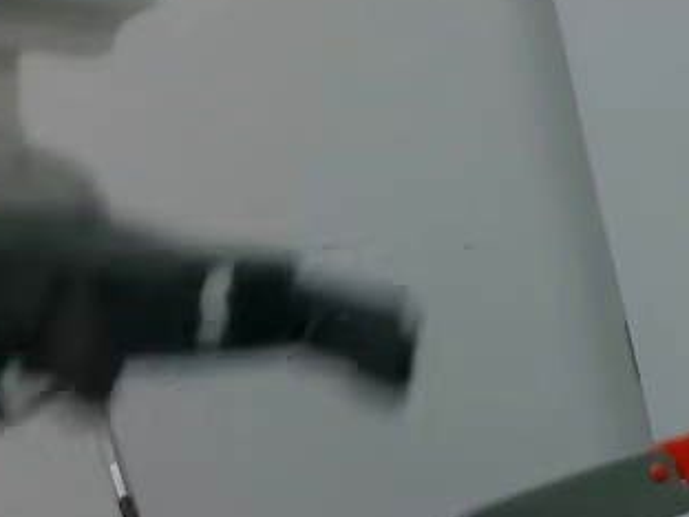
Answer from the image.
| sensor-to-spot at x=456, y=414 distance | 89.8 centimeters. |
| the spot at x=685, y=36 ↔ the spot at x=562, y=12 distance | 13.6 centimeters. |
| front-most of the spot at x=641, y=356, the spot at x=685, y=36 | The spot at x=685, y=36. |
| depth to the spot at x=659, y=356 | 90.1 centimeters. |
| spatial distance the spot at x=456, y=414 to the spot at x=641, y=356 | 14.0 centimeters. |
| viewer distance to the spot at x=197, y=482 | 85.7 centimeters. |
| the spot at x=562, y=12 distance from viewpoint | 91.2 centimeters. |
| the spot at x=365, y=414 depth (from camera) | 88.3 centimeters. |
